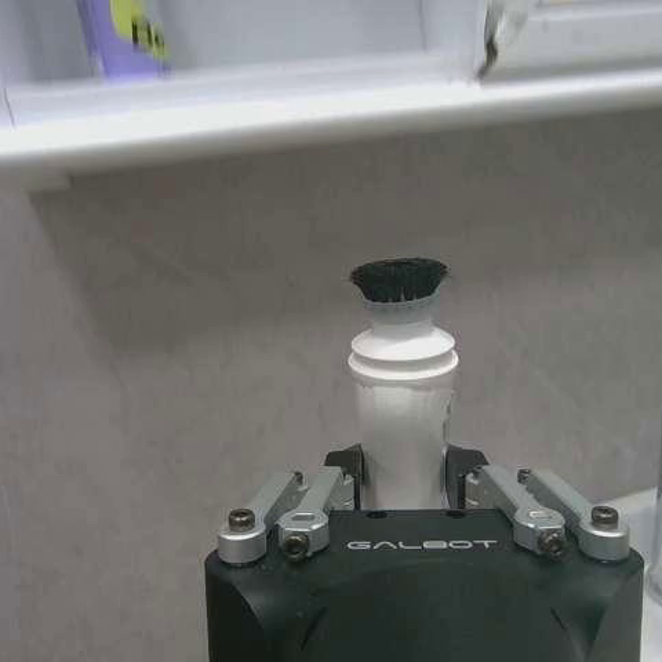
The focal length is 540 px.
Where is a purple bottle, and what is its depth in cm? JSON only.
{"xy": [123, 28], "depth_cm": 30.2}
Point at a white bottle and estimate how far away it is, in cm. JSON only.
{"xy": [403, 359], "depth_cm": 17.6}
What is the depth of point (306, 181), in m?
0.416
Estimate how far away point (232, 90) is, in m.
0.298
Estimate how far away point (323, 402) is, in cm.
45.8
